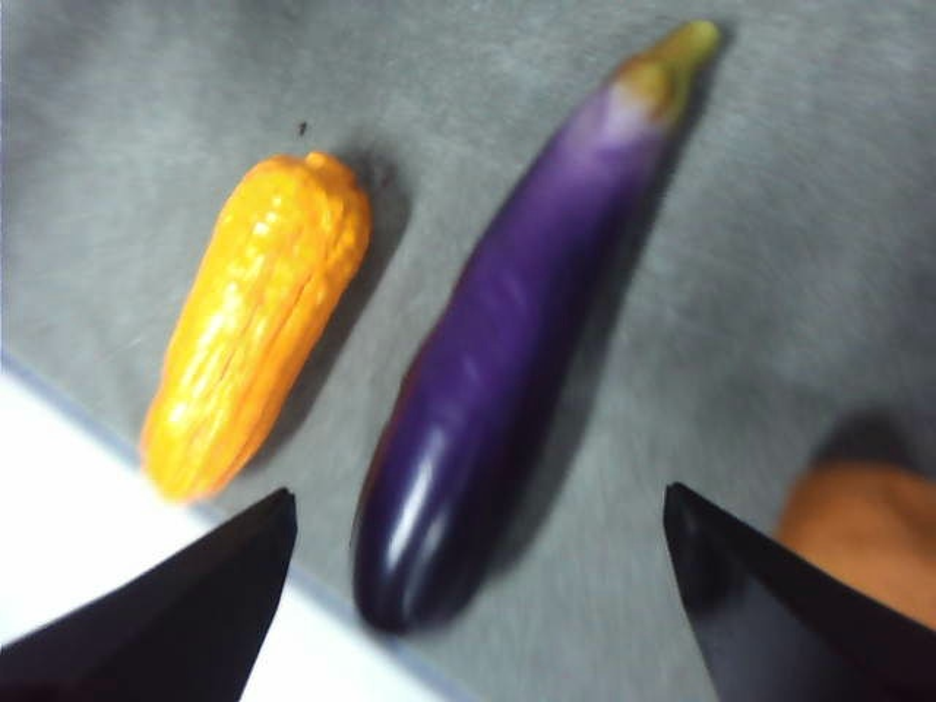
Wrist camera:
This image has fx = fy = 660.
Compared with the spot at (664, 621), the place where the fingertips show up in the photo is higher.
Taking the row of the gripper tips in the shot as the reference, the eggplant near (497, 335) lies above it.
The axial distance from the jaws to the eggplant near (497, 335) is 3 in.
